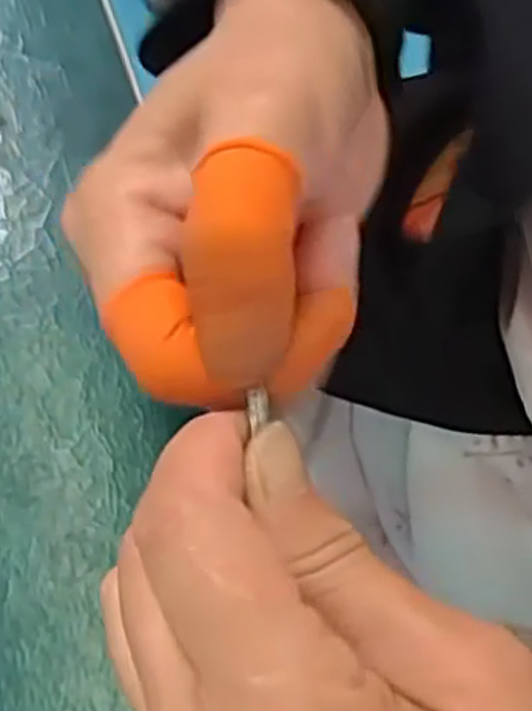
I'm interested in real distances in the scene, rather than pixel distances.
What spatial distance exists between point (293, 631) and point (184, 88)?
0.12 m

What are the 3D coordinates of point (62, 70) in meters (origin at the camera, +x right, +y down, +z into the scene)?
(-0.076, -0.106, 0.323)

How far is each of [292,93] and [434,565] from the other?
323 mm

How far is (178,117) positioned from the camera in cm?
19.1

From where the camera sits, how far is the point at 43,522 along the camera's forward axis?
272 mm

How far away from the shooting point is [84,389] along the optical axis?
28.5 centimetres

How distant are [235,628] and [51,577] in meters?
0.15

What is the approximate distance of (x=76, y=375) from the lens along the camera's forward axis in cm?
28.7

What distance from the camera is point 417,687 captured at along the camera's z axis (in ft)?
0.49

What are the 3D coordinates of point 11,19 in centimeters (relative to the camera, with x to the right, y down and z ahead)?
(-9.8, -12.8, 32.9)

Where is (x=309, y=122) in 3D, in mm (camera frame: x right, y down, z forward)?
(8, -47, 183)

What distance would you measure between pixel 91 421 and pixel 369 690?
0.17 m

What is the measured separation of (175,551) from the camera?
14.2 centimetres

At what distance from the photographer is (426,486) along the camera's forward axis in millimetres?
433

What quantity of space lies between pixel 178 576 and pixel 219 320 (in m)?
0.05

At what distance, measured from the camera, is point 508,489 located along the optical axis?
39.7 cm

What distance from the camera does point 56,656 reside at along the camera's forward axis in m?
0.26

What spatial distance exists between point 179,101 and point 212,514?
0.311 feet
